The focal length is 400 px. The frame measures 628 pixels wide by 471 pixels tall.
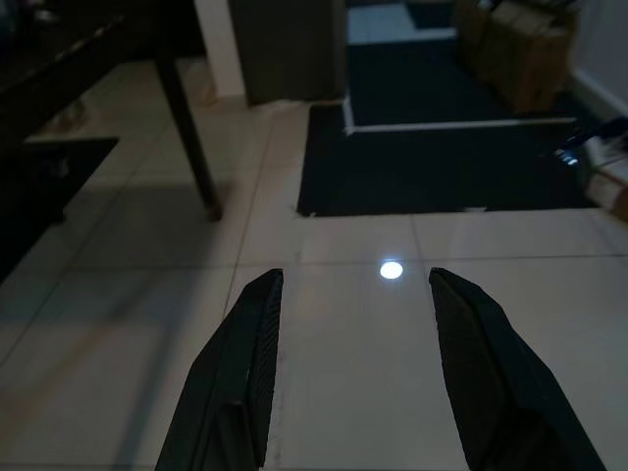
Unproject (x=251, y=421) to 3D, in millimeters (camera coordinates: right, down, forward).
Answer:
(-11, 34, 71)

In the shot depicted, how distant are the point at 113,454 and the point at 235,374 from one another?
3.218ft

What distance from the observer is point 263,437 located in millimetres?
82

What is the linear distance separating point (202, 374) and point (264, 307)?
0.067ft

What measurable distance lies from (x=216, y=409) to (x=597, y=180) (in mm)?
1475

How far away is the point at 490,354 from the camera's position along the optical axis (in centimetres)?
7.5

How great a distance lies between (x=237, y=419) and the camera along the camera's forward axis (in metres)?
0.068

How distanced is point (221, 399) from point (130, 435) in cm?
97.2

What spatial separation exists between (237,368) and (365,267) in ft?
3.505

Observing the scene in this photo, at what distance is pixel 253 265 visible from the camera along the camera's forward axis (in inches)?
46.28

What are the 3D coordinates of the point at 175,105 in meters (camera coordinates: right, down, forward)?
(-0.376, -0.340, 1.082)

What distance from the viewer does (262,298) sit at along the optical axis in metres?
0.092

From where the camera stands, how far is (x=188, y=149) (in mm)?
1169

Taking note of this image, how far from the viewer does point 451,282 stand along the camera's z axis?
101mm

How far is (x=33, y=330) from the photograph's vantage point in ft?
3.560

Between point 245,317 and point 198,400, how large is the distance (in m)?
0.021

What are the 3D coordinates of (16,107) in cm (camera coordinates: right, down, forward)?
(-40.7, -16.9, 54.5)

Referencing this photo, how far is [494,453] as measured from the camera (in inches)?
2.85
